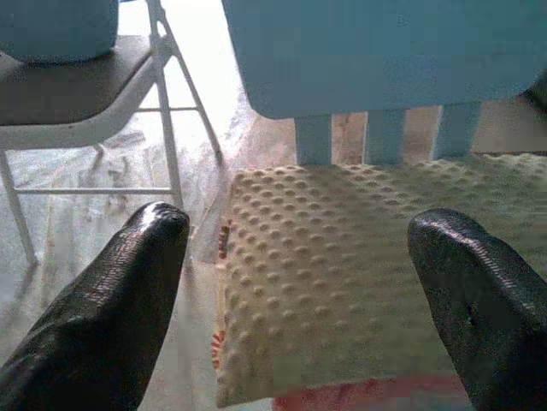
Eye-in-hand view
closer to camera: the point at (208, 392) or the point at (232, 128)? point at (208, 392)
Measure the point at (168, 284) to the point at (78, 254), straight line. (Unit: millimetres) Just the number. 903
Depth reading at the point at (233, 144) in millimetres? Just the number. 1066
